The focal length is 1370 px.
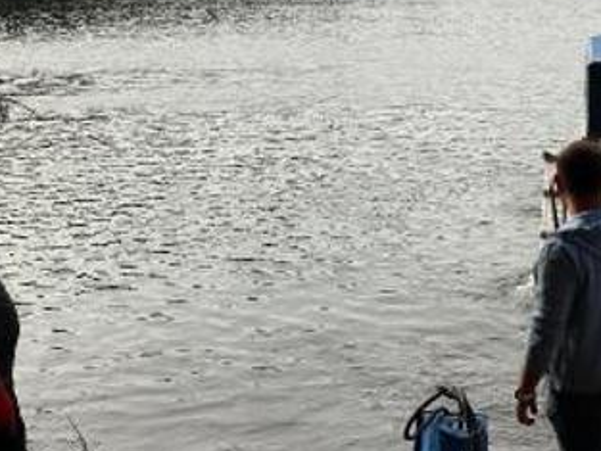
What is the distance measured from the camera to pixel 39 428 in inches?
571

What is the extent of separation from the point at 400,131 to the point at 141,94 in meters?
9.90

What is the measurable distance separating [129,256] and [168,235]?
64.5 inches

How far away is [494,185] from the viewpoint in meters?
28.9

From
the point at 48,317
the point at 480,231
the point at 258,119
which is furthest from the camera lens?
the point at 258,119

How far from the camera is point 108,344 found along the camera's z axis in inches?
695

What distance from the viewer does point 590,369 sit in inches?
251

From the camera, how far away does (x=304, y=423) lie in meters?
14.6

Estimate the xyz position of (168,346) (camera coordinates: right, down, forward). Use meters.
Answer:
(-1.70, 1.56, 17.56)

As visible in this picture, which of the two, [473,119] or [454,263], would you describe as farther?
[473,119]

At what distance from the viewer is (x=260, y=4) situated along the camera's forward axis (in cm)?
7811

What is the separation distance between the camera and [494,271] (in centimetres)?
2138

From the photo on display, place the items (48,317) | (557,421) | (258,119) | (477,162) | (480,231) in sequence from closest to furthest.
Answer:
1. (557,421)
2. (48,317)
3. (480,231)
4. (477,162)
5. (258,119)

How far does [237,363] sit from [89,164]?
1515cm

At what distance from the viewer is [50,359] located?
1703 centimetres

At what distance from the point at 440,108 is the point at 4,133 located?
12981 mm

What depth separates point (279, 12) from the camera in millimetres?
72994

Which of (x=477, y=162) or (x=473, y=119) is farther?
(x=473, y=119)

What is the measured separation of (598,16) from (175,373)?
57.4 metres

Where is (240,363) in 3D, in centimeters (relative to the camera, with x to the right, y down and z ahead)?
(-73, 170, 1679)

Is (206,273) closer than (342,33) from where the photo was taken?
Yes

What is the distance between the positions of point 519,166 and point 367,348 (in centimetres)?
1478

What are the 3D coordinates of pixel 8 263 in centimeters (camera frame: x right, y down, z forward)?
(-471, 62, 2216)
